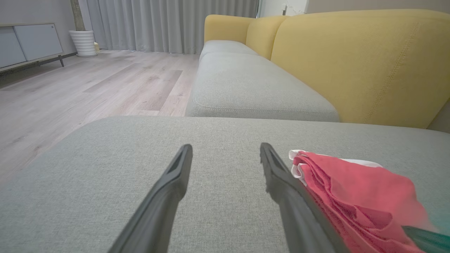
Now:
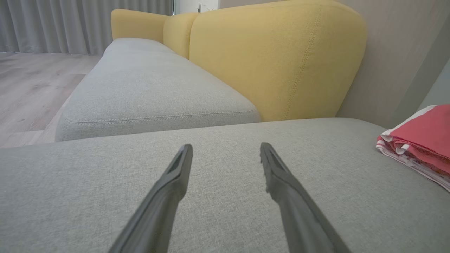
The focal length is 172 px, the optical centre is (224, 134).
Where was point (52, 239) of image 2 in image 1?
[230, 157]
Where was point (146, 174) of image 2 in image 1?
[264, 139]
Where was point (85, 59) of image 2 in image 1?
[181, 57]
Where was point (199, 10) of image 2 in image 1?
[284, 12]
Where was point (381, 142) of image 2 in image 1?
out of view
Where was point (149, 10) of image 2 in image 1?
[235, 12]
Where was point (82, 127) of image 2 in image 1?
[207, 110]
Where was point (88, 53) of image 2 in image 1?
[183, 52]
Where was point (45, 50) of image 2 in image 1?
[153, 49]
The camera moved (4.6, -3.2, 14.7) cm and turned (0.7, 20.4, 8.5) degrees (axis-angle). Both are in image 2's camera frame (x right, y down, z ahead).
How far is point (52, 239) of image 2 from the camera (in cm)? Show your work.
In image 1: (230, 157)
Lens distortion: too large to triangulate
Depth ≈ 12.0 cm
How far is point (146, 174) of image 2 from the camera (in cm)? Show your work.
In image 1: (264, 139)
Lens distortion: small
Corrected for the turn = (264, 139) rotated by (-0.7, -20.4, -8.5) degrees = (203, 140)
Disparity in x = 203 − 146 = 57 px
Pixels from centre = 203 − 224 = -21 px
Depth = (focal length × move right − pixels from centre × move ahead) ÷ disparity = (172 × 4.6 − (-21) × 14.7) ÷ 57 = (791.2 − (-308.7)) ÷ 57 = 1099.9 ÷ 57 = 19.3 cm
